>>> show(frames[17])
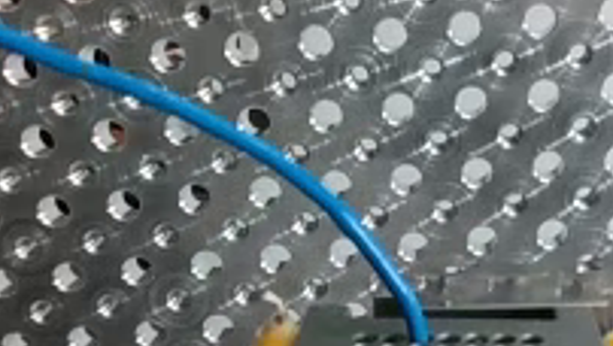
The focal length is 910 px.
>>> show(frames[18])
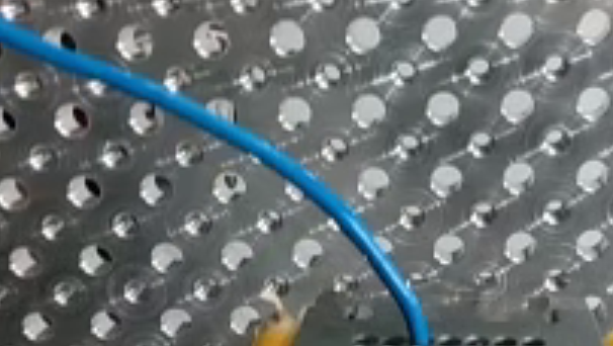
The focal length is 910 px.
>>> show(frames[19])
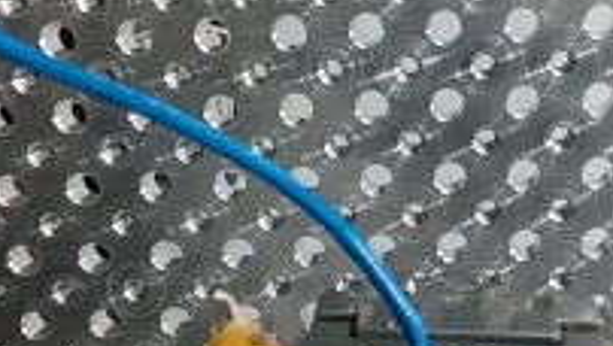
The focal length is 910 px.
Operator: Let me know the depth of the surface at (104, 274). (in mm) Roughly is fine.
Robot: 259 millimetres
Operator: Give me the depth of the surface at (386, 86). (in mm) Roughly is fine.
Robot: 234 millimetres
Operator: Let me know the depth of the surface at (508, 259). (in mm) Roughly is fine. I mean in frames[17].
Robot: 248 millimetres
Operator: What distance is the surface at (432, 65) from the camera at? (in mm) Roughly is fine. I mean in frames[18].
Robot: 234 millimetres
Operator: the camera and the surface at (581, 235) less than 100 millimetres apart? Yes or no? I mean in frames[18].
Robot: no
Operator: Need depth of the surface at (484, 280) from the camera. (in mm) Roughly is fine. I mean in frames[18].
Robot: 245 millimetres
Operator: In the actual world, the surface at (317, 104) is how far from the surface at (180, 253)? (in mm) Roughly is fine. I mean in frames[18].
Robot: 57 millimetres
